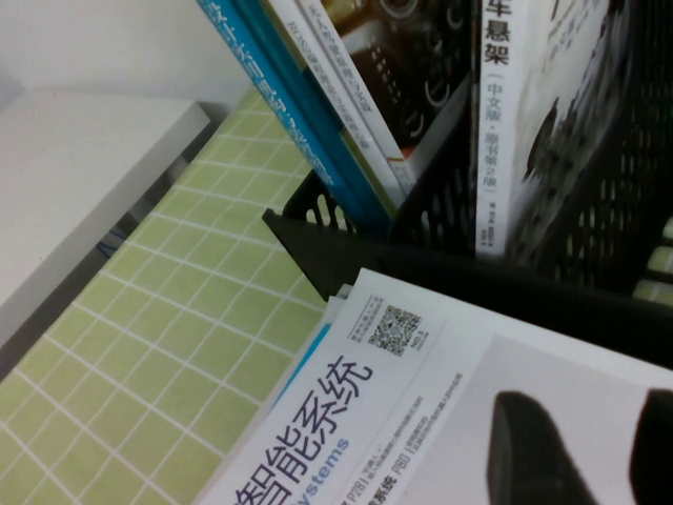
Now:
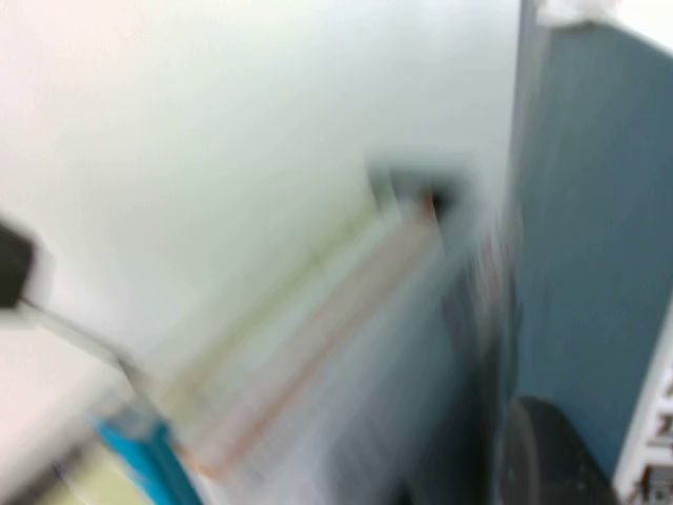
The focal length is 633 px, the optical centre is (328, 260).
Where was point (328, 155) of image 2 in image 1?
out of view
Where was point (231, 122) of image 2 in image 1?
out of view
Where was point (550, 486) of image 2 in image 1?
on the gripper
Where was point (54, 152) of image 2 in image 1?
out of view
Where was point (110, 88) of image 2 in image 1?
out of view
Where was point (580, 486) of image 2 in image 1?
on the gripper
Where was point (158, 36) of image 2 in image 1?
out of view
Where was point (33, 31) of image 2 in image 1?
out of view
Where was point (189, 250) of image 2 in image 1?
out of view
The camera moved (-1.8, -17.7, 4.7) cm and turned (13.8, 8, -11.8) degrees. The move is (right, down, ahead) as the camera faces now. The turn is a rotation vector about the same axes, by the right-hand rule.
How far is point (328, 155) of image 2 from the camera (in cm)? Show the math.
Same point in image 1: out of view, so can't triangulate
Depth ≈ 61.3 cm
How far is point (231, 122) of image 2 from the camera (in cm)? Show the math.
Same point in image 1: out of view, so can't triangulate
Depth ≈ 59.2 cm
